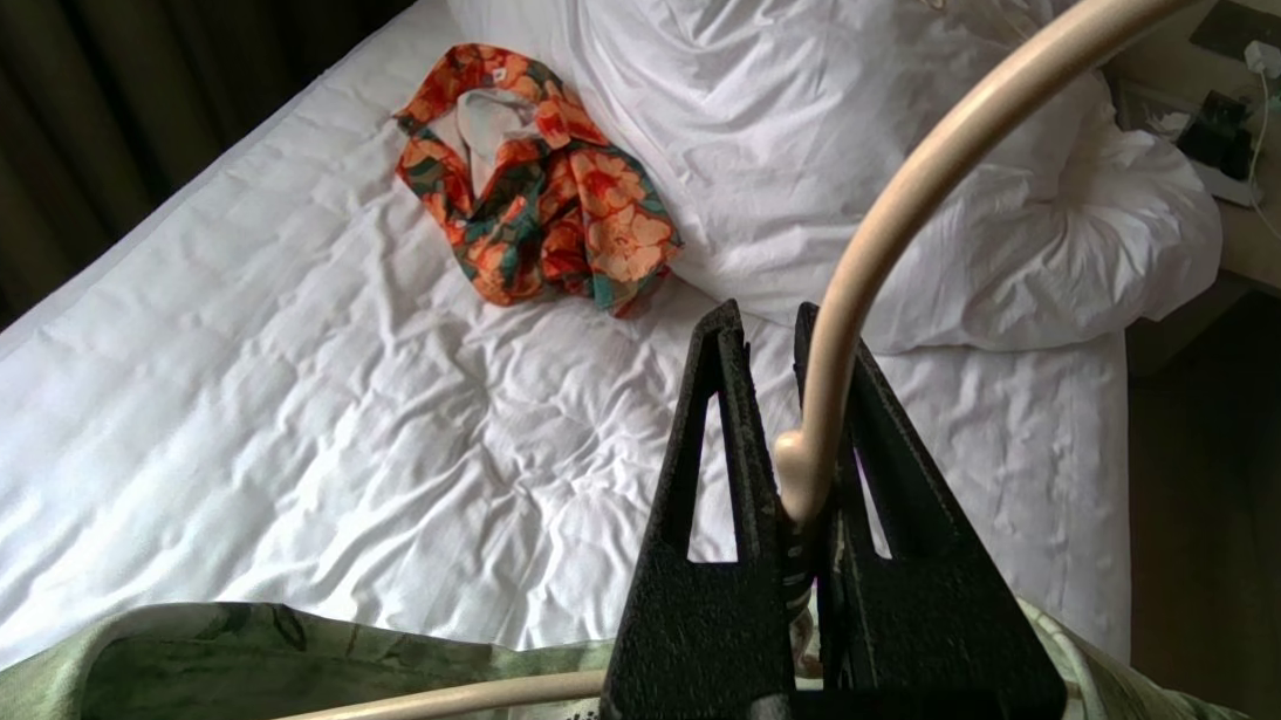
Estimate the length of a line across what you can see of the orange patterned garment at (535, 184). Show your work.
Physical size ≈ 22.8 cm
Edges: (454, 258), (598, 129)
Size in the image = √((598 - 454)² + (258 - 129)²) = 193 px
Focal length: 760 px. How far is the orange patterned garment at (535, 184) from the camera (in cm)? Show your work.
Depth = focal length × physical size / size in the image = 760 × 22.8 / 193 = 89.8 cm
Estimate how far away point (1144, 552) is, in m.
1.59
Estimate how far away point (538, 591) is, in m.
0.68
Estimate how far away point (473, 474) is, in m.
0.74
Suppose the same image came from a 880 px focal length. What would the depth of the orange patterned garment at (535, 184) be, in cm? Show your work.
Depth = focal length × physical size / size in the image = 880 × 22.8 / 193 = 104.0 cm
